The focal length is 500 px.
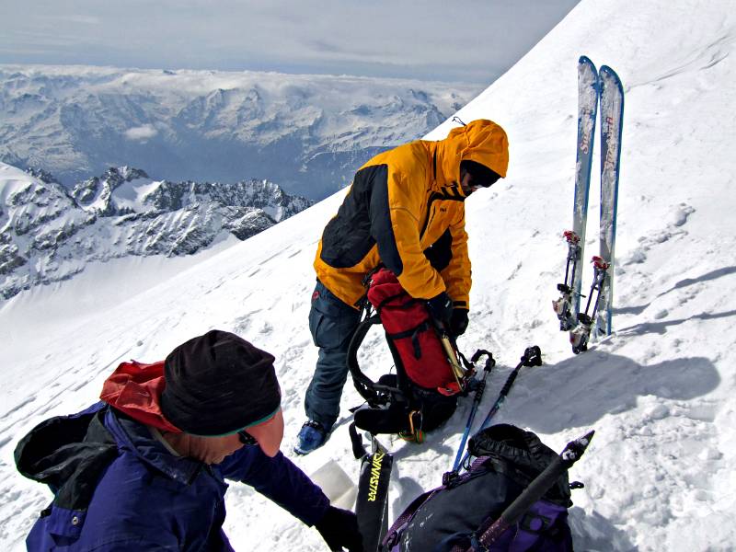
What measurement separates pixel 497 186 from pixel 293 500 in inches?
321

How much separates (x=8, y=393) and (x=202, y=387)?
577 inches

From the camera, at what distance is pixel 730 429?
315 cm

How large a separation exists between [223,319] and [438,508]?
7.89 metres

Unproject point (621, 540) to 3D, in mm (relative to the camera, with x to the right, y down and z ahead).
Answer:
(1387, 1448, 2738)

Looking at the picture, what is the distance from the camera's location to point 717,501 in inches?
109

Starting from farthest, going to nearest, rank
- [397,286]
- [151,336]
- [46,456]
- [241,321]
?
[151,336] → [241,321] → [397,286] → [46,456]

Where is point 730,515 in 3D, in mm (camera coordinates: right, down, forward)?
(1896, 1252, 2613)

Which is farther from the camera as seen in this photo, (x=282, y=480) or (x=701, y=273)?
(x=701, y=273)

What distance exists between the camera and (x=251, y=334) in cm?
848

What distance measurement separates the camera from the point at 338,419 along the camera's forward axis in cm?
505

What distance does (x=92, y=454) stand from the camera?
204cm

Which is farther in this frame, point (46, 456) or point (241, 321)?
point (241, 321)

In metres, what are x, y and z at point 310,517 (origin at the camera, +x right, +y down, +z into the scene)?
(-0.36, 1.50, 3.11)

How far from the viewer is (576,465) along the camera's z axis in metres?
3.26

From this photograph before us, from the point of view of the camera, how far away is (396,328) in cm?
398

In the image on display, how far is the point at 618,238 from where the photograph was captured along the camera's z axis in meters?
6.09

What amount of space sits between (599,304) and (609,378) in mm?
1000

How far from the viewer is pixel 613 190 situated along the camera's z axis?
4711mm

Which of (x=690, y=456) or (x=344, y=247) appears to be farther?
(x=344, y=247)

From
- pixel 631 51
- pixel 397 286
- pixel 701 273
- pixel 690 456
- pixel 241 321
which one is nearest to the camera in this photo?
pixel 690 456

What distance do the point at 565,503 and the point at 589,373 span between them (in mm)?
1716

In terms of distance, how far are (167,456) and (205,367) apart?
42 centimetres
